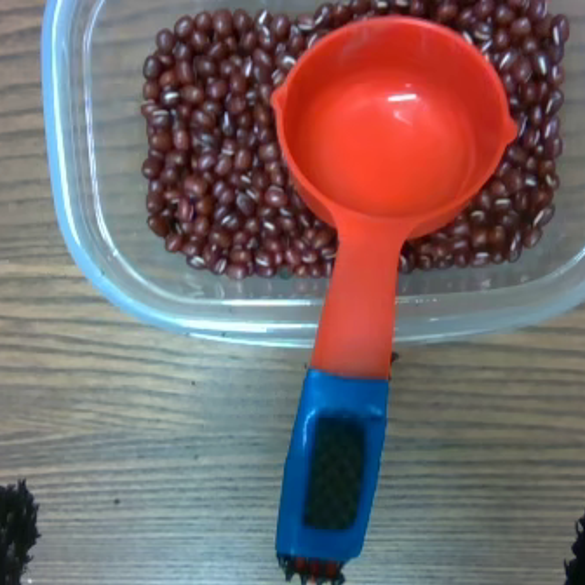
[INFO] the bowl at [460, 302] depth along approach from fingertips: 6.8 cm
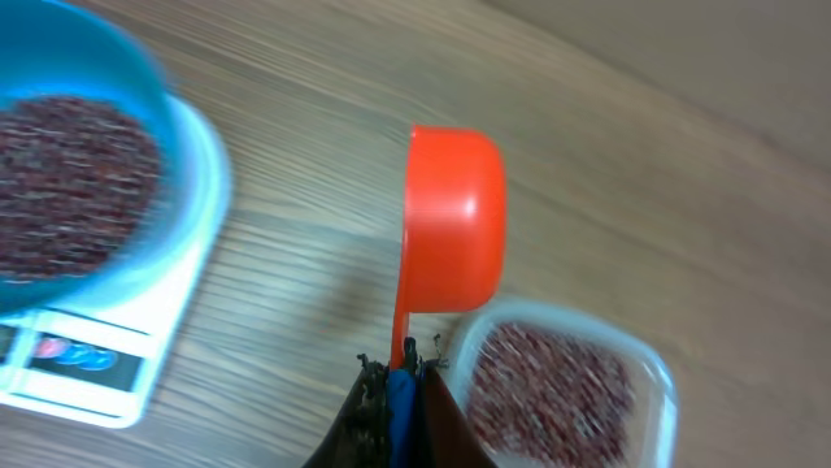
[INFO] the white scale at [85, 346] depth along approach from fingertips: 13.8 cm
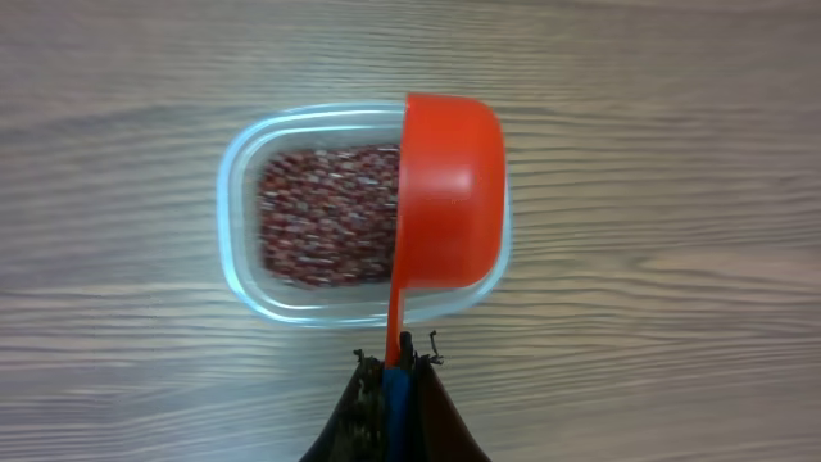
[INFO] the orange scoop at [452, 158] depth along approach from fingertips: 3.5 cm
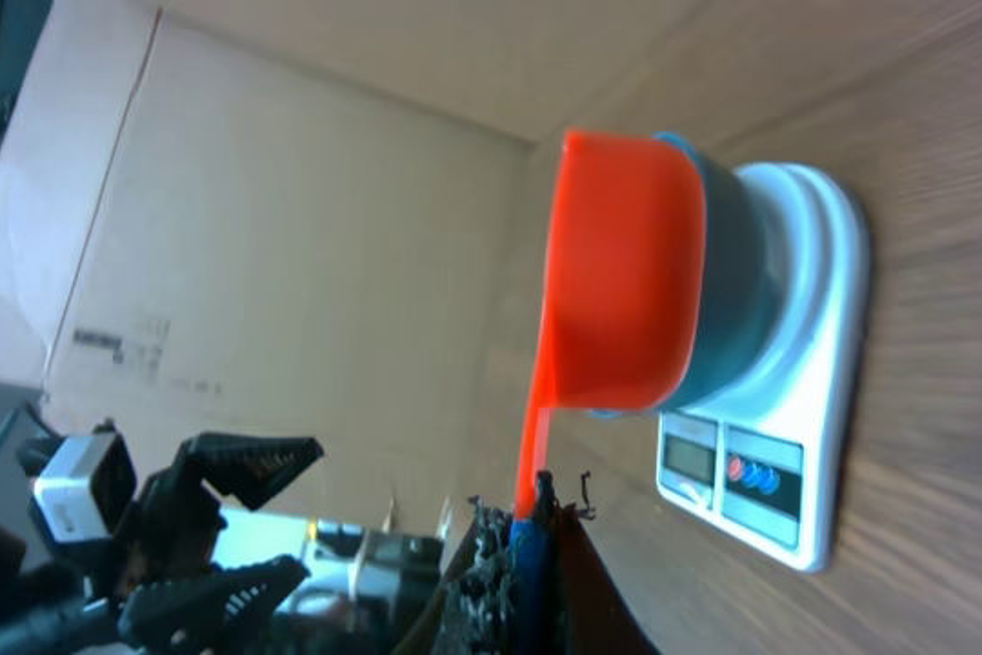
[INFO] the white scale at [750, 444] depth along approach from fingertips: 20.4 cm
